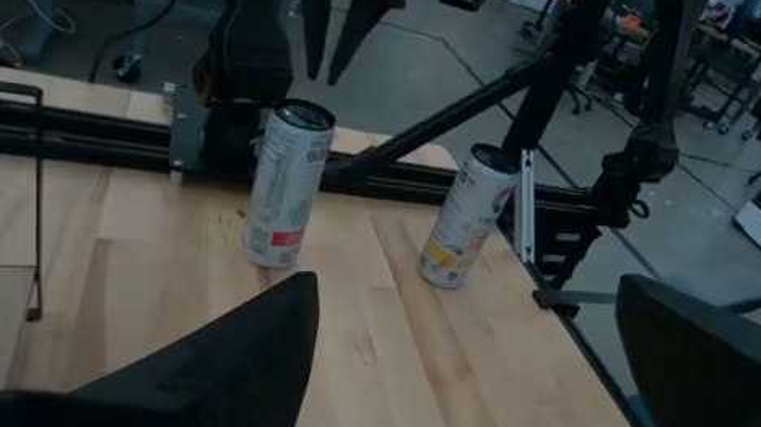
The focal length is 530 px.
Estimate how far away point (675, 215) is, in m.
3.50
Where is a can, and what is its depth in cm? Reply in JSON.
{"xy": [485, 179], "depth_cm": 51.1}
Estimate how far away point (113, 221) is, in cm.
48.7
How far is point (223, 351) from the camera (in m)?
0.07
